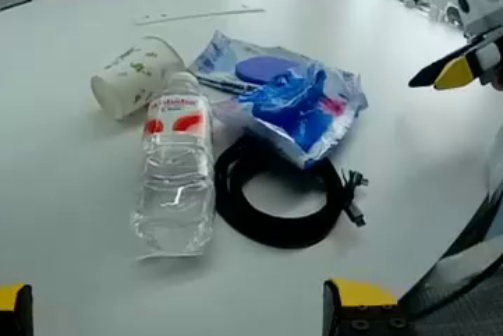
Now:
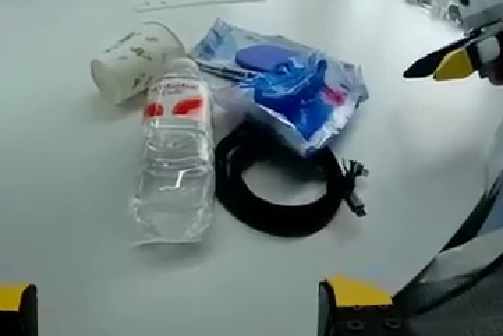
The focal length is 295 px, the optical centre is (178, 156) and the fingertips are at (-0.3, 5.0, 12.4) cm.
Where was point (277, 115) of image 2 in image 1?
[275, 129]
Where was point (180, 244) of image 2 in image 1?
[181, 258]
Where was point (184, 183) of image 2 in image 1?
[184, 198]
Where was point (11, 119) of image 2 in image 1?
[14, 134]
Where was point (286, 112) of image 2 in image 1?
[284, 125]
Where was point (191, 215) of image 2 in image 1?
[192, 229]
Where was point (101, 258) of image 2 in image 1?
[103, 272]
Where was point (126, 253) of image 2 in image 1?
[127, 267]
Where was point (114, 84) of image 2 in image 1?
[115, 100]
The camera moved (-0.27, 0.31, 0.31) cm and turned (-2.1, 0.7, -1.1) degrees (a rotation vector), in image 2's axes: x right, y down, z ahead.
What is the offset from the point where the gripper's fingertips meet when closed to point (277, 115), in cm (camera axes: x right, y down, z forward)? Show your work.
Match in image 1: (275, 129)
Lens distortion: small
Without the rotation = (275, 129) rotated by (2.1, -0.7, 1.1) degrees = (272, 120)
Shift in x = 272 - 277 = -5 px, too small to triangulate
Depth ≈ 20.7 cm
Right of the camera ≈ 7.3 cm
Down from the camera ≈ -3.0 cm
Offset = (right, down, depth) - fingertips = (7.3, -3.0, 20.7) - (-0.3, 5.0, 12.4) = (7.6, -8.0, 8.3) cm
If I closed now, would that point be between the fingertips? no
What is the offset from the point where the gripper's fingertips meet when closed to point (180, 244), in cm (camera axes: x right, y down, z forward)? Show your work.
Match in image 1: (181, 258)
Lens distortion: small
Without the rotation = (181, 258) rotated by (2.1, -0.7, 1.1) degrees = (176, 246)
Shift in x = 176 - 180 = -4 px, too small to triangulate
Depth ≈ 19.0 cm
Right of the camera ≈ 0.2 cm
Down from the camera ≈ 5.8 cm
Offset = (right, down, depth) - fingertips = (0.2, 5.8, 19.0) - (-0.3, 5.0, 12.4) = (0.5, 0.8, 6.6) cm
If I closed now, would that point be between the fingertips? no
